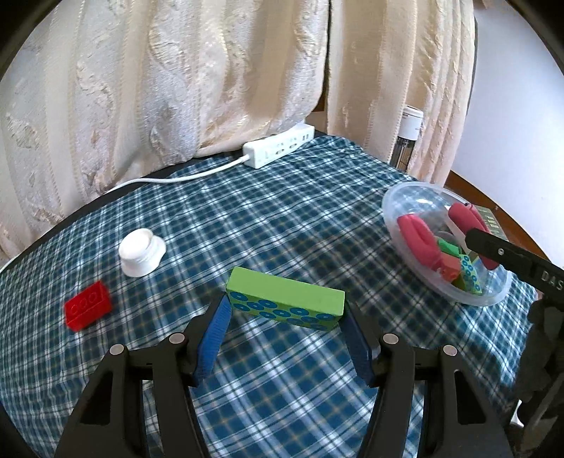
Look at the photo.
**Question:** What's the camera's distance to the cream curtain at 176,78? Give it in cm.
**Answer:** 22.3 centimetres.

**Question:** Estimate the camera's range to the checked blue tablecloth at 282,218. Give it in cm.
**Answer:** 27.7 centimetres.

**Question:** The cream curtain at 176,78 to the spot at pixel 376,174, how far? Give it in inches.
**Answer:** 14.9 inches.

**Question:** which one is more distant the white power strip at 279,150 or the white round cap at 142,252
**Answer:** The white power strip.

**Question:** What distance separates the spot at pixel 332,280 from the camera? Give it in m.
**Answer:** 0.212 metres.

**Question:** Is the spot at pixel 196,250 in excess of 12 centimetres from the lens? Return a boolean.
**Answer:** True

